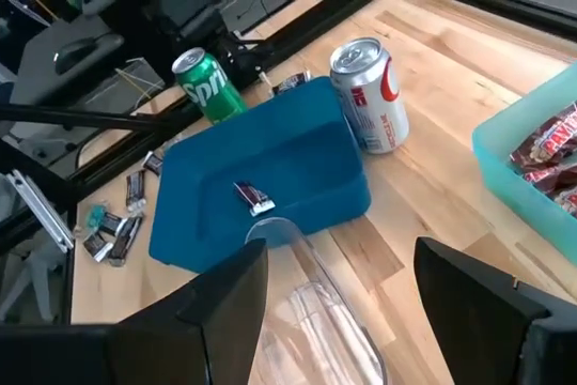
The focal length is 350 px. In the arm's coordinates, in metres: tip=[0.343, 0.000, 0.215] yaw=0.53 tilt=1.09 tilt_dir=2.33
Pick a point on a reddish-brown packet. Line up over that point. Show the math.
Reddish-brown packet: pixel (574, 127)
Where the gripper would land: (444, 383)
Gap right in the image ~ 0.163 m
Gap up in the image ~ 0.190 m
Image right, in the arm's axes = (cos(yaw), sin(yaw)) = (cos(0.53), sin(0.53)) = (0.863, 0.506)
Image up, in the arm's axes = (-sin(yaw), cos(yaw)) = (-0.506, 0.863)
Move = gap right * image right + gap up * image up = 0.163 * (0.863, 0.506) + 0.190 * (-0.506, 0.863) = (0.045, 0.246) m
New position = tip + move = (0.343, 0.000) + (0.045, 0.246) = (0.388, 0.246) m
Length of the move = sqrt(0.045**2 + 0.246**2) = 0.250 m
Lined up before moving (within 0.02 m)? 0.250 >= 0.02, so no
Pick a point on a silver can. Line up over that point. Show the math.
Silver can: pixel (362, 73)
Where the gripper would land: (444, 383)
Gap right in the image ~ -0.003 m
Gap up in the image ~ 0.243 m
Image right, in the arm's axes = (cos(yaw), sin(yaw)) = (cos(0.53), sin(0.53)) = (0.863, 0.506)
Image up, in the arm's axes = (-sin(yaw), cos(yaw)) = (-0.506, 0.863)
Move = gap right * image right + gap up * image up = -0.003 * (0.863, 0.506) + 0.243 * (-0.506, 0.863) = (-0.126, 0.208) m
New position = tip + move = (0.343, 0.000) + (-0.126, 0.208) = (0.217, 0.208) m
Length of the move = sqrt((-0.126)**2 + 0.208**2) = 0.243 m
Lined up before moving (within 0.02 m)? 0.243 >= 0.02, so no
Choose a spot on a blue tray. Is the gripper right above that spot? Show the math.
Blue tray: pixel (283, 148)
Where the gripper would land: (444, 383)
Gap right in the image ~ -0.149 m
Gap up in the image ~ 0.308 m
Image right, in the arm's axes = (cos(yaw), sin(yaw)) = (cos(0.53), sin(0.53)) = (0.863, 0.506)
Image up, in the arm's axes = (-sin(yaw), cos(yaw)) = (-0.506, 0.863)
Move = gap right * image right + gap up * image up = -0.149 * (0.863, 0.506) + 0.308 * (-0.506, 0.863) = (-0.284, 0.190) m
New position = tip + move = (0.343, 0.000) + (-0.284, 0.190) = (0.059, 0.190) m
Length of the move = sqrt((-0.284)**2 + 0.190**2) = 0.342 m
Lined up (within 0.02 m)? 0.342 >= 0.02, so no
